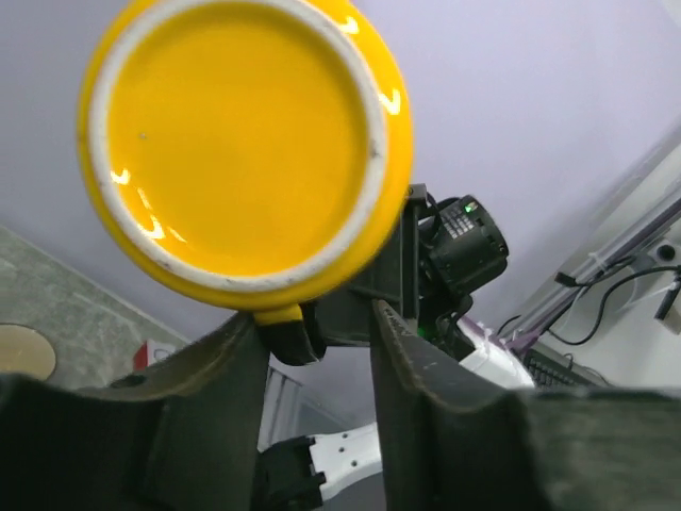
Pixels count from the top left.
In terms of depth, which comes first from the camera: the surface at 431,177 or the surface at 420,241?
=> the surface at 420,241
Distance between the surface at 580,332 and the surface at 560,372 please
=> around 79 millimeters
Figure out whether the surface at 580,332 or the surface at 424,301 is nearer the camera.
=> the surface at 424,301
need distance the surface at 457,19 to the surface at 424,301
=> around 456 millimeters
